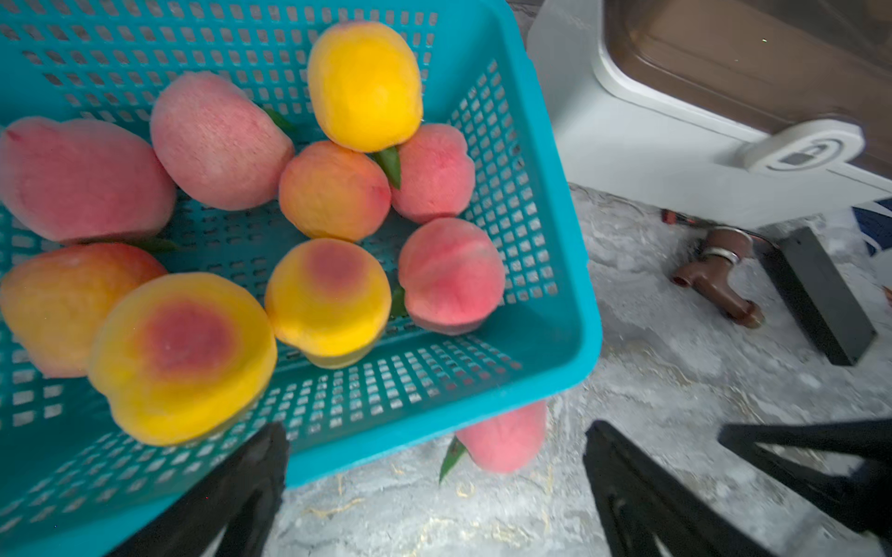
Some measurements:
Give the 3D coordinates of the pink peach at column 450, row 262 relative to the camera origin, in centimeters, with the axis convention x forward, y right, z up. (20.6, 0.8, 0.1)
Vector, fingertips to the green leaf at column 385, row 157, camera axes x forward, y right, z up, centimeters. (12.6, -3.8, 12.1)
